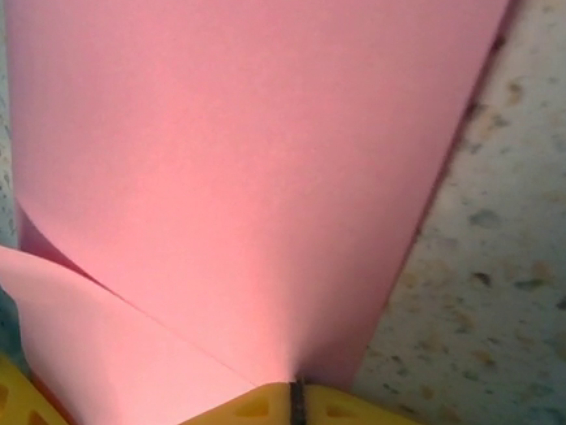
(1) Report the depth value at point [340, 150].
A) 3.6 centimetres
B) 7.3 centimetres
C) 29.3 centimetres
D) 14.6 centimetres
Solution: B)
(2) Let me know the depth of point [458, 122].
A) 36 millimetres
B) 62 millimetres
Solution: B)
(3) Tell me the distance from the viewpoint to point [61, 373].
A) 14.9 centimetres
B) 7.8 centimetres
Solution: A)
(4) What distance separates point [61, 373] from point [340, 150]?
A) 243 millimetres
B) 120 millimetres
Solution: B)
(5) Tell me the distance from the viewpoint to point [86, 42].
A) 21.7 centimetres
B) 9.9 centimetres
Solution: B)
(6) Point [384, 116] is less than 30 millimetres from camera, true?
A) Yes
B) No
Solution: B)
